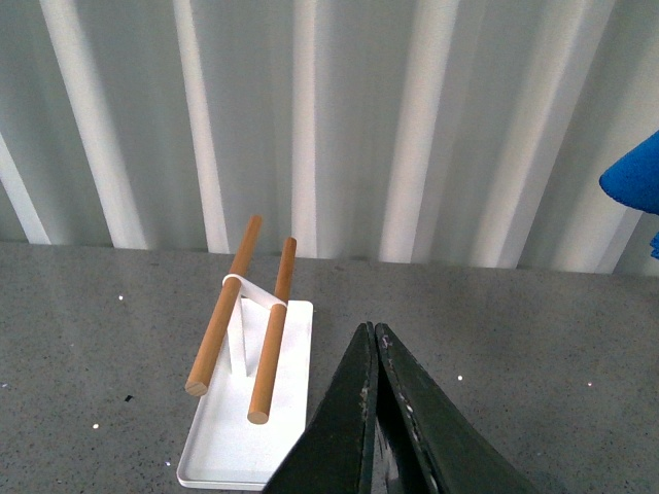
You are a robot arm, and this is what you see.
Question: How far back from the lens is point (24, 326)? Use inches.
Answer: 19.9 inches

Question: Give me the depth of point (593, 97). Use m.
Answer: 0.552 meters

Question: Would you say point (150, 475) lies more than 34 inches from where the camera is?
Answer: No

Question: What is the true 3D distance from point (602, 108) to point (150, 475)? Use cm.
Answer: 69.5 centimeters

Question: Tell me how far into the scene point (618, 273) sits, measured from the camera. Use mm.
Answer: 702 millimeters

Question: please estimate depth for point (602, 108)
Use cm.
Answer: 56.1 centimeters

